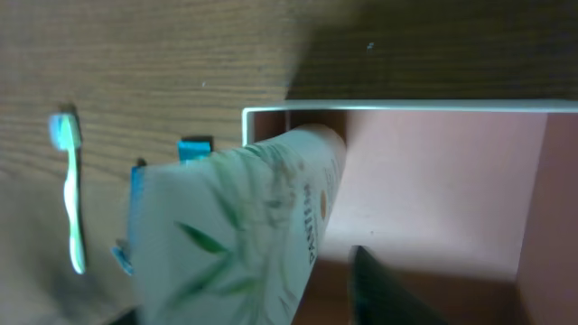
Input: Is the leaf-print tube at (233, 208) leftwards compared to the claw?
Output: yes
